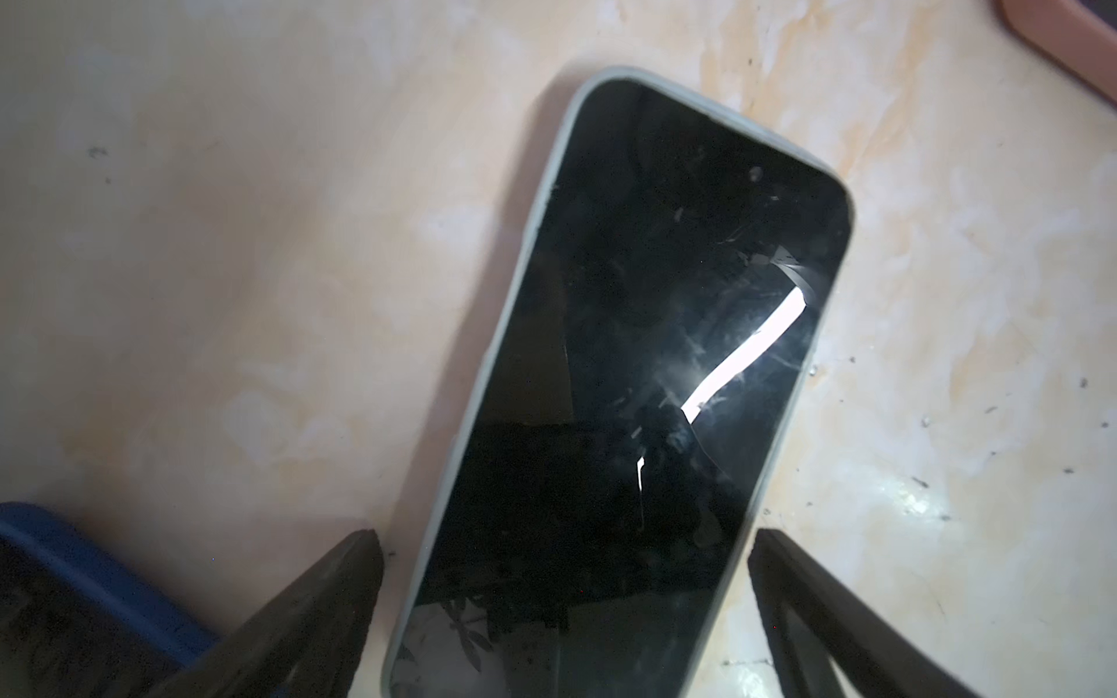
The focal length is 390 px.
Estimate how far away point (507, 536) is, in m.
0.091
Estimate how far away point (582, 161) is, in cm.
8.4
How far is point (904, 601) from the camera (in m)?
0.119
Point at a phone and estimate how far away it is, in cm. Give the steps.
Location: (692, 224)
Endpoints: (480, 371), (766, 466)
Apparent size = sqrt((766 - 480)^2 + (466 - 371)^2) = 301 px
Actual size ≈ 7.3 cm
Depth = focal length * actual size / apparent size = 390 * 7.3 / 301 = 9.5 cm
